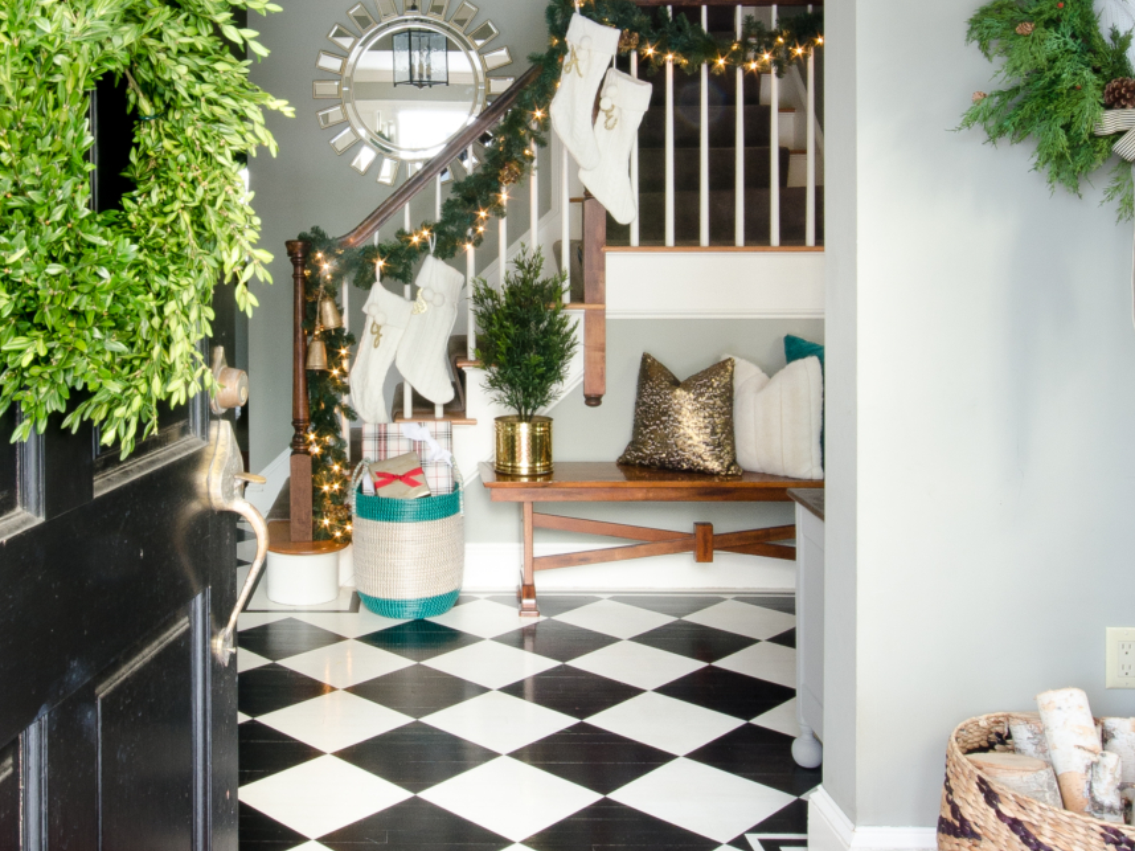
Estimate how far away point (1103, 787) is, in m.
2.102
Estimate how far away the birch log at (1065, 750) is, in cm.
216.2
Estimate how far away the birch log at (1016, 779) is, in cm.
209.0
